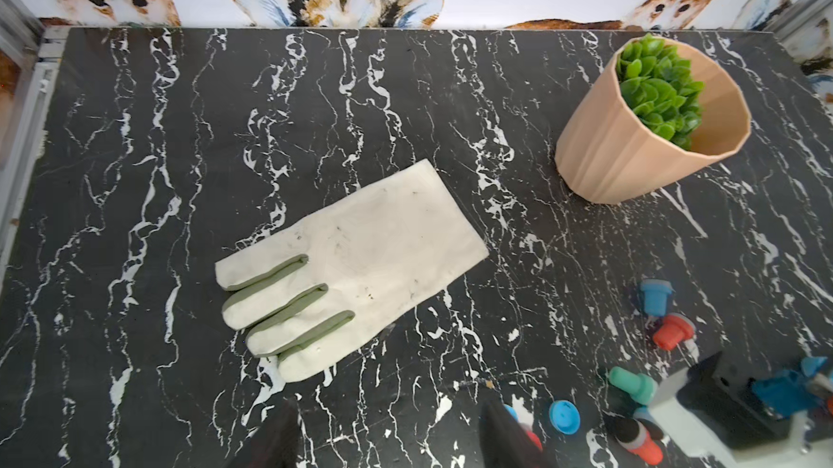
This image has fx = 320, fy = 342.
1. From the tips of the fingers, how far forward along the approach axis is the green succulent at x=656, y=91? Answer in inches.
The green succulent at x=656, y=91 is 10.0 in ahead.
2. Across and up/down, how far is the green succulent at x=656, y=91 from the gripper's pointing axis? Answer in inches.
Go 9.5 in right and 2.7 in up.
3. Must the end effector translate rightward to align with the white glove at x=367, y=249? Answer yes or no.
No.
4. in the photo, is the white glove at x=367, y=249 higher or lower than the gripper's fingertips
The white glove at x=367, y=249 is higher in the photo.
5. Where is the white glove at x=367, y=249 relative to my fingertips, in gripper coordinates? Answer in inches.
It's 1.0 in left, 2.8 in down and 8.9 in forward.
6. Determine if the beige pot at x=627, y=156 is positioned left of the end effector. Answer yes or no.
No.
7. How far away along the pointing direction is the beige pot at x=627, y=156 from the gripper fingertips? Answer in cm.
24.2 cm.
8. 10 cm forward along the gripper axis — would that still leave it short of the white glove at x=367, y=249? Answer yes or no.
Yes.
